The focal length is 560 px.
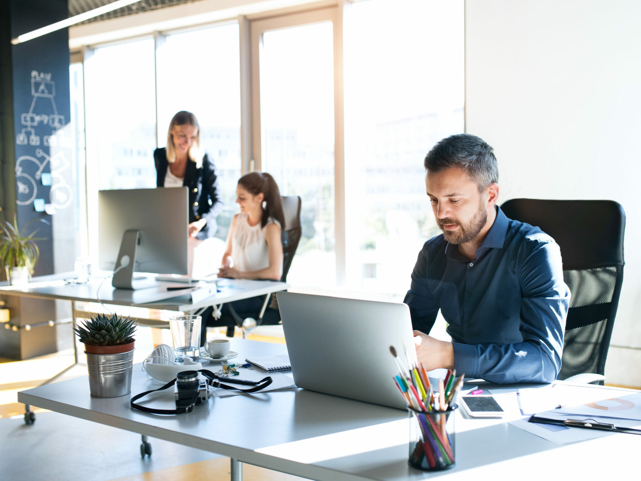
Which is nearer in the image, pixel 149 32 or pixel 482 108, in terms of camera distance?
pixel 482 108

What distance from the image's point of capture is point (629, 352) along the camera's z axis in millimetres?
3283

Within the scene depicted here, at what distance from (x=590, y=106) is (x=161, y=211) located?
98.9 inches

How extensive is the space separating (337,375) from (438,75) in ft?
10.6

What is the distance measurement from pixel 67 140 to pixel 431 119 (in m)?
2.85

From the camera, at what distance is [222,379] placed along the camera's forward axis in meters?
1.32

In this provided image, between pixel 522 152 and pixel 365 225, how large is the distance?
136cm

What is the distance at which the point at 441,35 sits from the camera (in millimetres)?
3938

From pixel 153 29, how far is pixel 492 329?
458cm

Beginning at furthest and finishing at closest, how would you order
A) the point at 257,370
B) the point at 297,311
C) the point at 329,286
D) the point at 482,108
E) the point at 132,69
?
the point at 132,69, the point at 329,286, the point at 482,108, the point at 257,370, the point at 297,311

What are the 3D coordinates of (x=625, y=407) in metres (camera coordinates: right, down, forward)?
(0.62, 0.34, 1.13)

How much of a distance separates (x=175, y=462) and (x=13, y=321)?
2399 mm

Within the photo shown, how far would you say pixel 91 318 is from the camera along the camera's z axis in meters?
1.31

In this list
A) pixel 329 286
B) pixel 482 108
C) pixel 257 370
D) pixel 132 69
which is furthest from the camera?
pixel 132 69

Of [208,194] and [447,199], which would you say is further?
[208,194]

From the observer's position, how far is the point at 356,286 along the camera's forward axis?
443cm

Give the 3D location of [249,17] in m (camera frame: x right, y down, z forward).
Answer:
(-0.58, -1.84, 4.65)

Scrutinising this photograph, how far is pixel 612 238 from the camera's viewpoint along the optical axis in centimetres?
171

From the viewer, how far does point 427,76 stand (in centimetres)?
402

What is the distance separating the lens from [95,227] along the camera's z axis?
5.87 meters

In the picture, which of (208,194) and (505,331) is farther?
(208,194)

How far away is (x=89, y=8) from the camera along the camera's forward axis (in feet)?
17.3

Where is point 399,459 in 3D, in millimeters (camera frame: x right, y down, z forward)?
(128, 356, 909)
